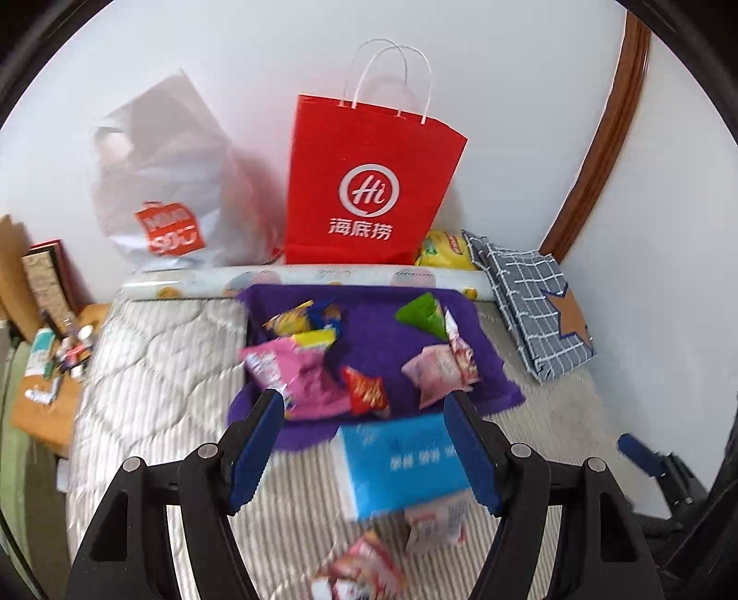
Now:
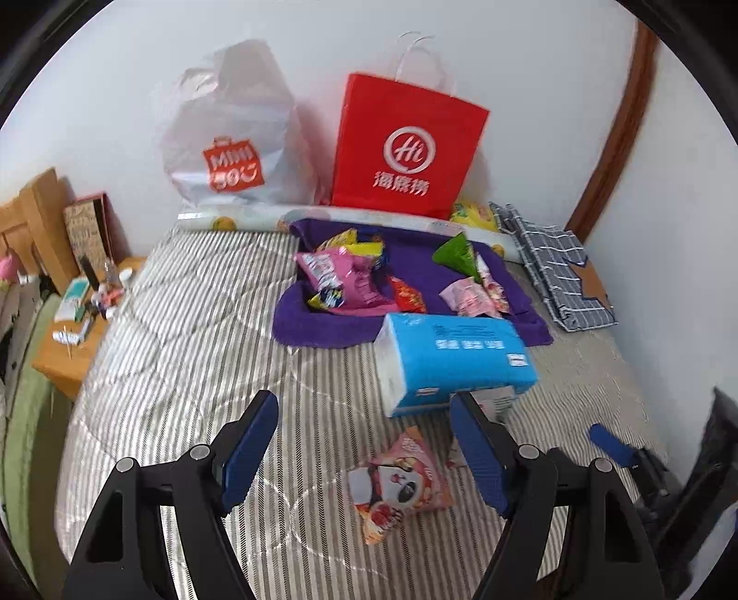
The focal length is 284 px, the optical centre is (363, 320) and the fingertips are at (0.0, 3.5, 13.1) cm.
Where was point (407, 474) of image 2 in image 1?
[361, 589]
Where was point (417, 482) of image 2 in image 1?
[369, 594]
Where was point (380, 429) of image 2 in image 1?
[340, 532]
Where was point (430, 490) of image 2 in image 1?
[383, 594]
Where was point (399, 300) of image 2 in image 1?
[354, 398]
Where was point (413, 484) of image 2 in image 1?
[366, 596]
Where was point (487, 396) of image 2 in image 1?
[442, 502]
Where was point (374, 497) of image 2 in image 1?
out of view
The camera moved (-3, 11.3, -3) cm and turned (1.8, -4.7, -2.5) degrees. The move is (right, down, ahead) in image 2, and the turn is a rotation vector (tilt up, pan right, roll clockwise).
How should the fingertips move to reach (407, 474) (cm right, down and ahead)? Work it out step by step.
In image 1: (361, 589)
Lens distortion: too large to triangulate
Depth: about 17.7 cm
Right of the camera: about 3.1 cm
Down from the camera: about 10.8 cm
From the fingertips = (right, down, depth) - fingertips = (3.1, 10.8, 17.7) - (0.0, 3.5, 13.1) = (3.1, 7.3, 4.6) cm
Between the fingers? no
